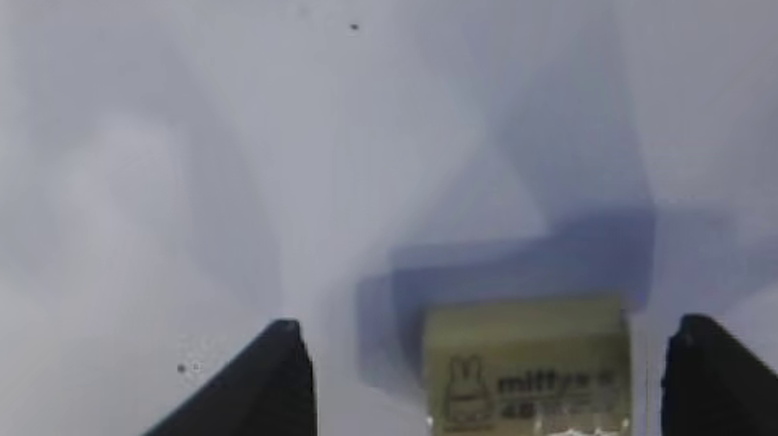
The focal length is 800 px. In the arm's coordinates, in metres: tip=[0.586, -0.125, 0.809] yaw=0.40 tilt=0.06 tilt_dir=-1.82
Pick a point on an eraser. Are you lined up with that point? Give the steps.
Eraser: at (528, 396)
Going straight down, the gripper lands at: (485, 341)
Error right in the image ≈ 0.007 m
Error up in the image ≈ -0.009 m
Image right, in the arm's axes = (cos(yaw), sin(yaw)) = (cos(0.40), sin(0.40)) = (0.921, 0.389)
Image up, in the arm's axes = (-sin(yaw), cos(yaw)) = (-0.389, 0.921)
Move = error right · image right + error up · image up = 0.007 · (0.921, 0.389) + (-0.009) · (-0.389, 0.921) = (0.010, -0.006) m
New position = tip + move = (0.586, -0.125) + (0.010, -0.006) = (0.596, -0.131) m
Distance to move = √(0.010² + (-0.006)²) = 0.012 m
Lined up (within 0.02 m)? 0.012 < 0.02, so yes
